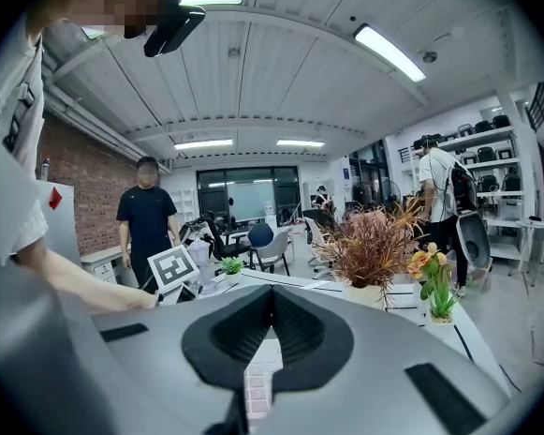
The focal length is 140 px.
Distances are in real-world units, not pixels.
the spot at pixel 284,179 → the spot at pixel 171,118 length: 3.45 m
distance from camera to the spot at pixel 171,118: 1.89 m
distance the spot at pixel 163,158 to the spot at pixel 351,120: 4.89 m
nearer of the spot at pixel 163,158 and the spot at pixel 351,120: The spot at pixel 351,120
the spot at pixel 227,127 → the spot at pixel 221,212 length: 2.60 m
